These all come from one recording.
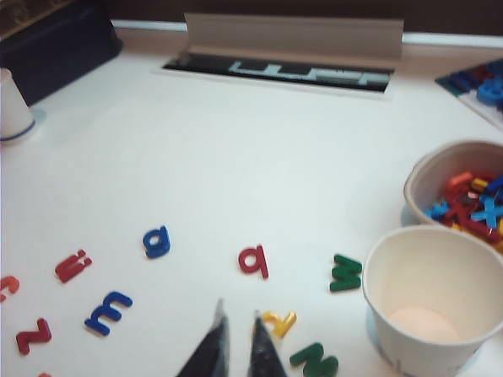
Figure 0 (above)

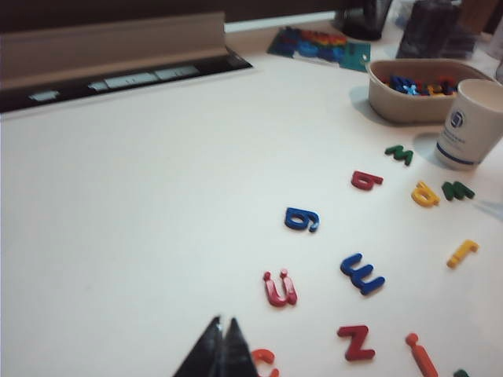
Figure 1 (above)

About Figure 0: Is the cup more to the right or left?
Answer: Right
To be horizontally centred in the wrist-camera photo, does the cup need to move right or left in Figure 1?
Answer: Left
